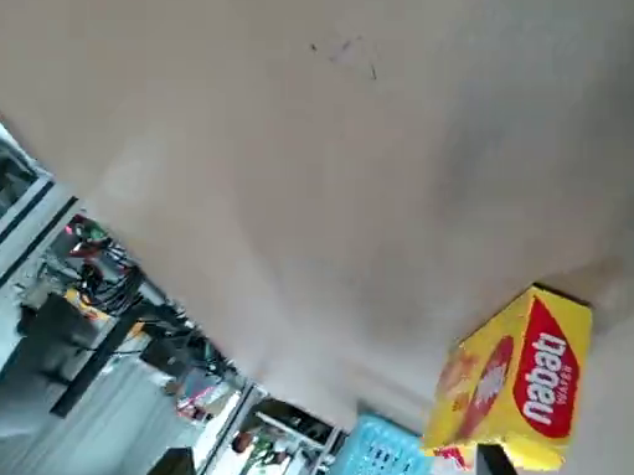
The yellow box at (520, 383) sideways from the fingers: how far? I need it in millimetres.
Around 88mm to the right.
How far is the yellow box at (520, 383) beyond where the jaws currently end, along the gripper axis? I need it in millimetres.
Roughly 92mm.
